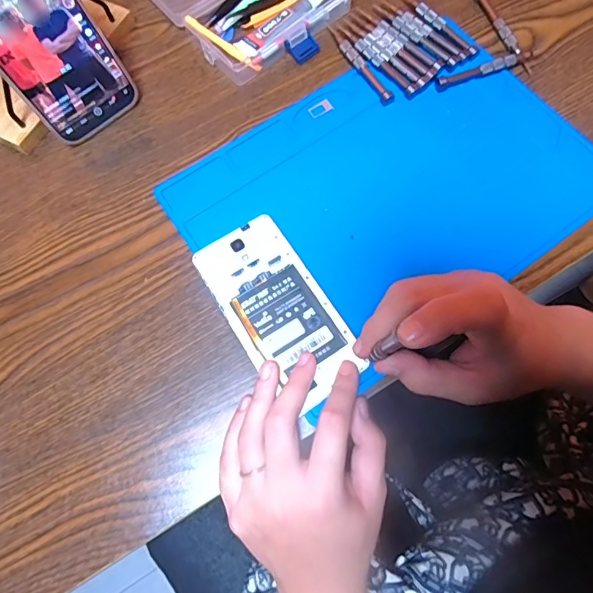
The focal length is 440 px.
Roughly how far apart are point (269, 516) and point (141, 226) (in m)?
0.234

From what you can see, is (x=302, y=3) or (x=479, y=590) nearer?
(x=479, y=590)

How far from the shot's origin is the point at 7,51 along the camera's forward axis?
1.021 feet

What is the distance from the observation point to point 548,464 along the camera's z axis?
1.402 feet

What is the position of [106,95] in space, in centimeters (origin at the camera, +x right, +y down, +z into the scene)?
(-16.4, -17.4, 37.0)

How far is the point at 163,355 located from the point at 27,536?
139mm

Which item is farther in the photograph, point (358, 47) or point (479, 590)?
point (358, 47)

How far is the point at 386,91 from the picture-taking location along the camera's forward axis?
14.71 inches

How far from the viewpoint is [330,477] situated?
267mm

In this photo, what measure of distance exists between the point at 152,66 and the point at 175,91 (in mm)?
41

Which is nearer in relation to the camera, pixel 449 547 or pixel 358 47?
pixel 449 547

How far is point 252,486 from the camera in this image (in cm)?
28.5

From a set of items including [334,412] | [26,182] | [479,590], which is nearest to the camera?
[334,412]

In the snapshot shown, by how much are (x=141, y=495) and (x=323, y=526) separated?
12.3 cm

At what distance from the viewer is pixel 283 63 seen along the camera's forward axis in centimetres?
40.2

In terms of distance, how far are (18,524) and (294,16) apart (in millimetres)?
456

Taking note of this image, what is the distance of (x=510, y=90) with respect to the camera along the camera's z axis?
38.3cm

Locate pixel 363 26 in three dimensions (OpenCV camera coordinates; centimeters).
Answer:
(6.3, -25.6, 40.0)

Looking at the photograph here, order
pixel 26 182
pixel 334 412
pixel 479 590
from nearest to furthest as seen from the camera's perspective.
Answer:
pixel 334 412
pixel 479 590
pixel 26 182

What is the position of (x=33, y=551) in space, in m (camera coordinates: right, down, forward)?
(-0.169, 0.162, 0.299)

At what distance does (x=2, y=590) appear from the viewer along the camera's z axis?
0.294 m

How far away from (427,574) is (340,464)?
139 millimetres

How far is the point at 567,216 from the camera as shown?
0.362 m
